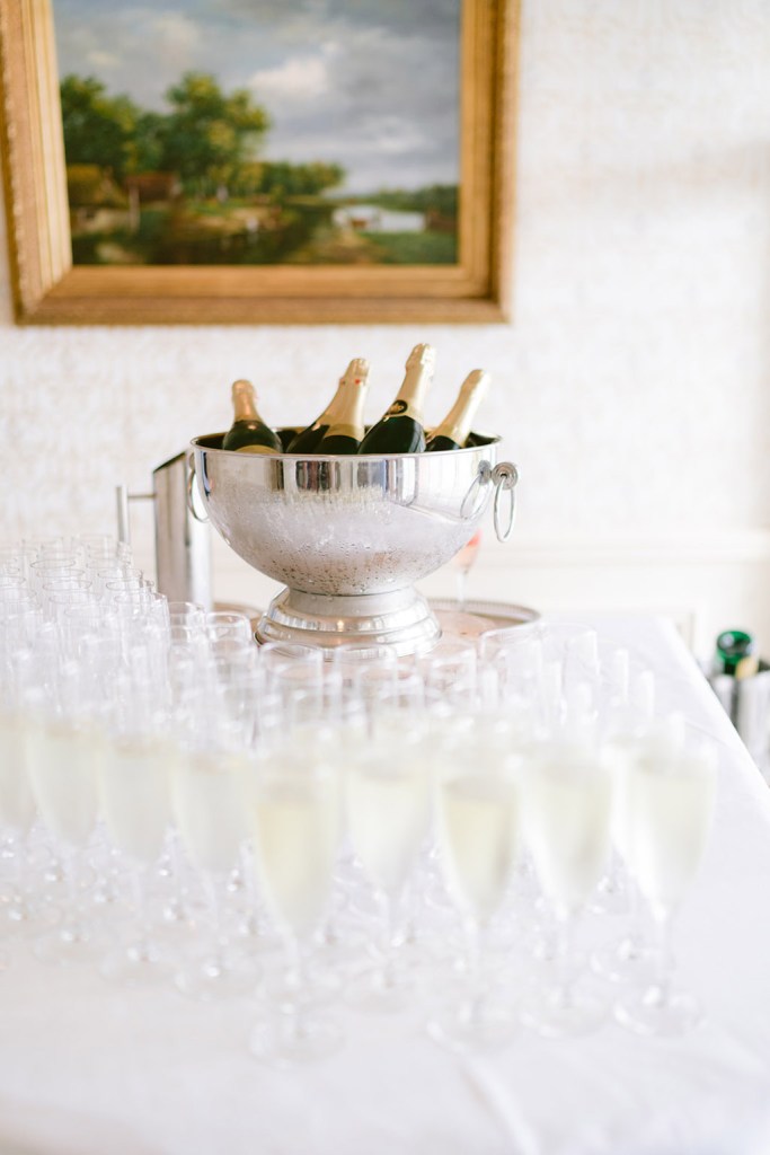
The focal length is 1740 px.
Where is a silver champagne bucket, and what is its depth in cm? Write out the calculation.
Position in the image: (351, 532)
Edge pixels: (220, 532), (511, 528)
Size in the image = √((511 − 220)² + (532 − 528)²) = 291 px
True size ≈ 32.5 cm
Distance from the camera = focal length × true size ÷ size in the image = 1740 × 32.5 ÷ 291 = 194.3 cm
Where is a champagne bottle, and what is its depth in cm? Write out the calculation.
Position in the image: (404, 410)
Edge pixels: (387, 451), (431, 345)
Size in the image = √((431 − 387)² + (451 − 345)²) = 115 px
True size ≈ 13.6 cm
Distance from the camera = focal length × true size ÷ size in the image = 1740 × 13.6 ÷ 115 = 205.8 cm
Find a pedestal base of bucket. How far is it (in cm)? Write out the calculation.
Position in the image: (352, 622)
Edge pixels: (259, 619), (440, 626)
Size in the image = √((440 − 259)² + (626 − 619)²) = 181 px
True size ≈ 20.5 cm
Distance from the camera = focal length × true size ÷ size in the image = 1740 × 20.5 ÷ 181 = 197.1 cm
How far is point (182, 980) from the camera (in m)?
1.50
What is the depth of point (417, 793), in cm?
146.7
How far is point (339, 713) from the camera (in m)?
1.53
